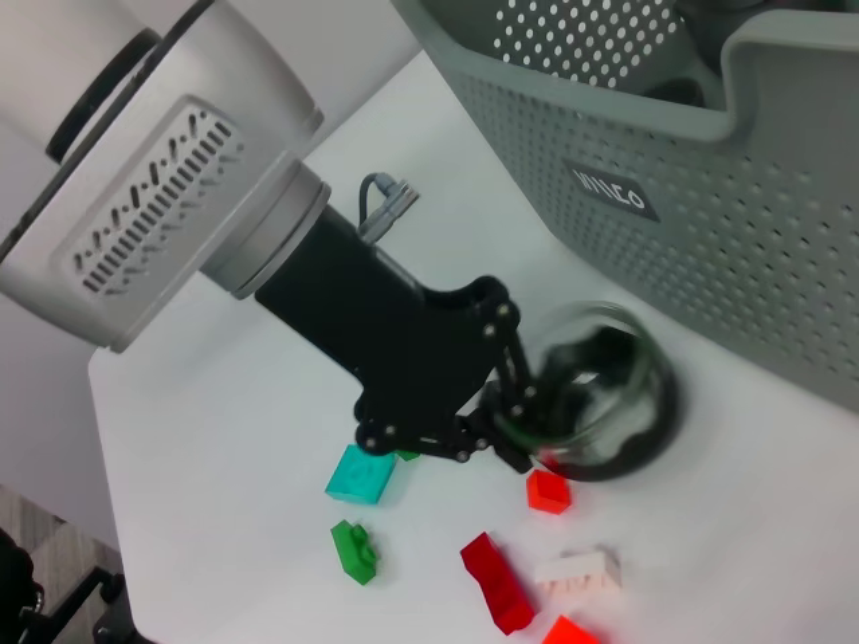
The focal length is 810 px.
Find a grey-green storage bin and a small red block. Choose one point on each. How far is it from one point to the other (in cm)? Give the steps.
Grey-green storage bin: pixel (717, 208), depth: about 26.4 cm
Small red block: pixel (550, 495), depth: about 36.1 cm
Difference across the image: about 12.0 cm
Depth difference = 36.1 - 26.4 = 9.7 cm
Total distance = sqrt(difference across the image^2 + depth difference^2) = sqrt(12.0^2 + 9.7^2) = 15.4 cm
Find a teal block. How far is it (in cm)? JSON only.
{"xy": [363, 475], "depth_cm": 44.0}
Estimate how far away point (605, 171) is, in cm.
31.2
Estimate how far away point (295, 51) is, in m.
0.772
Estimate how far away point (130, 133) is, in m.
0.217
